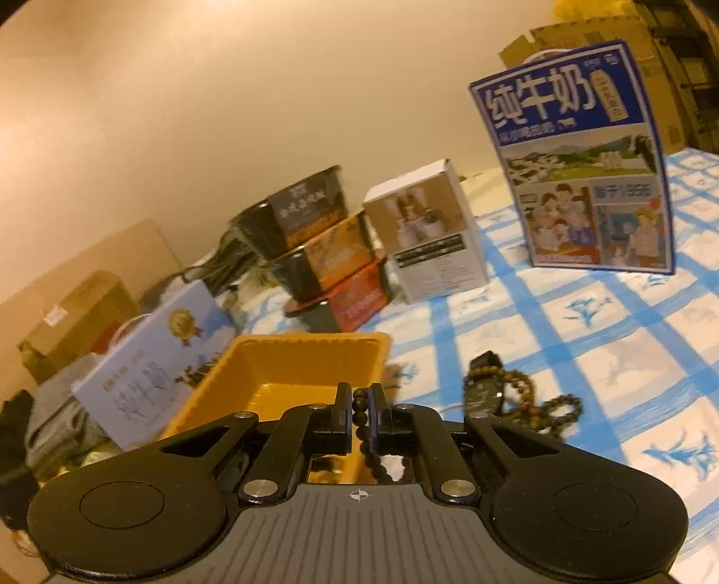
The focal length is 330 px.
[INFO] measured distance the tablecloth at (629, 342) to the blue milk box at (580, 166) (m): 0.211
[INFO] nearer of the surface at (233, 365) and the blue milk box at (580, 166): blue milk box at (580, 166)
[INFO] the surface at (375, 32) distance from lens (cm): 91.6
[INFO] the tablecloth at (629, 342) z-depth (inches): 9.7
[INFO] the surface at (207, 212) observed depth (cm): 135.0
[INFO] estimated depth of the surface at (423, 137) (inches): 43.9
